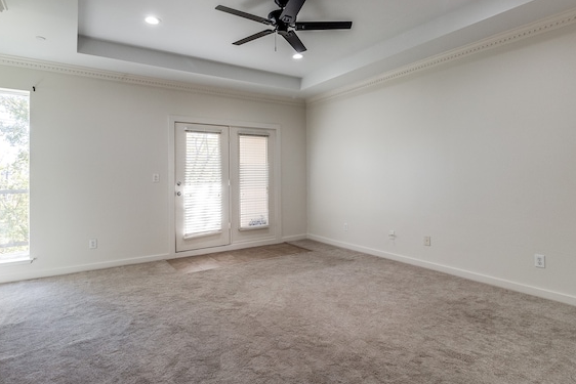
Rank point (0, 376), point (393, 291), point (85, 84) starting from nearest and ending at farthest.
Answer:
point (0, 376)
point (393, 291)
point (85, 84)

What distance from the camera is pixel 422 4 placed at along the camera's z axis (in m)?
3.09

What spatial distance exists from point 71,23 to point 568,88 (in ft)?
15.5

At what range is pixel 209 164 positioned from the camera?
5152 millimetres

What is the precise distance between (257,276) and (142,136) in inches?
103

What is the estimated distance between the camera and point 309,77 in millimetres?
5227

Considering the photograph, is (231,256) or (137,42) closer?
(137,42)

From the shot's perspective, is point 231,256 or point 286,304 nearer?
point 286,304

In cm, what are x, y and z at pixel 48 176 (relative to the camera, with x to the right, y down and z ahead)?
(-302, -20, 396)

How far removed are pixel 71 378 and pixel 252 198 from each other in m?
3.87

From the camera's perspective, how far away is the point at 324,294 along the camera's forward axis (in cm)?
335

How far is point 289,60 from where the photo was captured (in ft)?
14.9

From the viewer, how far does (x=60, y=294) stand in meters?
3.36

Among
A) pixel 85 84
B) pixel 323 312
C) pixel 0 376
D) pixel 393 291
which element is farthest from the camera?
pixel 85 84

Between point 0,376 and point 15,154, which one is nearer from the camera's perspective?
point 0,376

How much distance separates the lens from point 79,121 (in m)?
4.13

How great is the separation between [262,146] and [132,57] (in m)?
2.49

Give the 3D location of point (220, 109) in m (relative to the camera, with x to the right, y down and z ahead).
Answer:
(-1.12, -1.38, 5.23)

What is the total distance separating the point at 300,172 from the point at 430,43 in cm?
323

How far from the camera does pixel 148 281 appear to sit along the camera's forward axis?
3.80m

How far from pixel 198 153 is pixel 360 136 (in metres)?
2.60

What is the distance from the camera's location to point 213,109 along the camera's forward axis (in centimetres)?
517

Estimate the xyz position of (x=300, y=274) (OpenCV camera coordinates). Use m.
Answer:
(0.16, 1.03, 4.01)
